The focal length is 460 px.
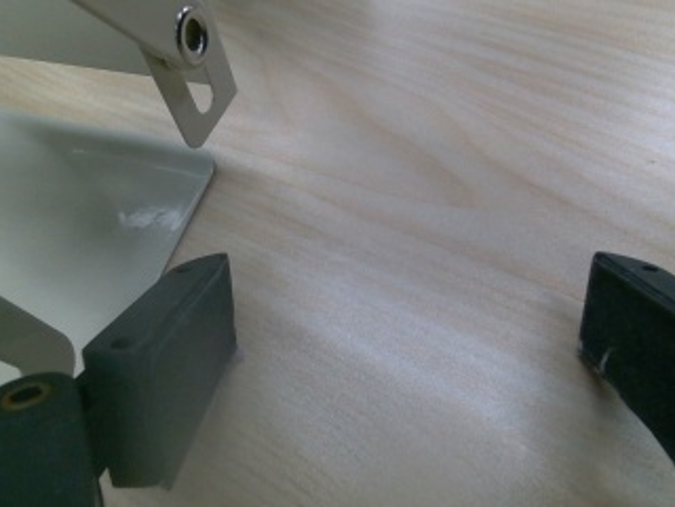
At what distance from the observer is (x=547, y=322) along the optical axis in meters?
0.102

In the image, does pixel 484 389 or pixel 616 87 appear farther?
pixel 616 87

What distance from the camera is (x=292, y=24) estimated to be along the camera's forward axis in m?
0.159

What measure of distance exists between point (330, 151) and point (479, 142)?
0.043 meters

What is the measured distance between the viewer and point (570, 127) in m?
0.130

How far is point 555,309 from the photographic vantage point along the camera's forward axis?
10.3 centimetres

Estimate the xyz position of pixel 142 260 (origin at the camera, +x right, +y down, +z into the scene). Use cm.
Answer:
(-4.8, 0.2, 11.5)

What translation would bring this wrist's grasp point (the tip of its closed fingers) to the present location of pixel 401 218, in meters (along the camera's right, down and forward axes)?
(0.001, -0.015, 0.006)

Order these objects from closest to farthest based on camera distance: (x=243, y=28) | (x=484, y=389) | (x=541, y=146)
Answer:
(x=484, y=389) → (x=541, y=146) → (x=243, y=28)

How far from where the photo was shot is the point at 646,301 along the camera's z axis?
0.069 m

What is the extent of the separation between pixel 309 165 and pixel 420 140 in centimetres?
3.3

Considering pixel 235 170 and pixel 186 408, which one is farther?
pixel 235 170

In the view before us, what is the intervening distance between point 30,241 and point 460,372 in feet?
0.362

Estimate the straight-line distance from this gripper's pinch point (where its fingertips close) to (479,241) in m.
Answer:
0.022

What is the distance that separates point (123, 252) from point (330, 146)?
6.1cm

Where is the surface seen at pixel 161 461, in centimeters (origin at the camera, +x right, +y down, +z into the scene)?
(-2.3, 2.8, 6.2)

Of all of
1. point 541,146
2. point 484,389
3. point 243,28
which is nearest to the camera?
point 484,389

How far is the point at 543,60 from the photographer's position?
0.144 metres

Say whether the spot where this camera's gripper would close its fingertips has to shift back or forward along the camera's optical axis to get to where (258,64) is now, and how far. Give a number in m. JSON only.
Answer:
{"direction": "forward", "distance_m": 0.038}

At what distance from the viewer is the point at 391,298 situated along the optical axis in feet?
0.352

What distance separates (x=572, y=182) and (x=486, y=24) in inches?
2.76

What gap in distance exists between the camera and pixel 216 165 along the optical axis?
0.130 metres

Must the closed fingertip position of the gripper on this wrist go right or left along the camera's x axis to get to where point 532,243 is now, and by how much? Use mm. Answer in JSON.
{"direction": "right", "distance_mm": 33}

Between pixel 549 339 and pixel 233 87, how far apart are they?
0.083m

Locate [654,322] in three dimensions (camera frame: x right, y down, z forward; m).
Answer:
(0.049, 0.011, 0.067)

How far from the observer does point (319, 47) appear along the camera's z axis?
15.3 centimetres

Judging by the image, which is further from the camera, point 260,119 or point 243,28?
point 243,28
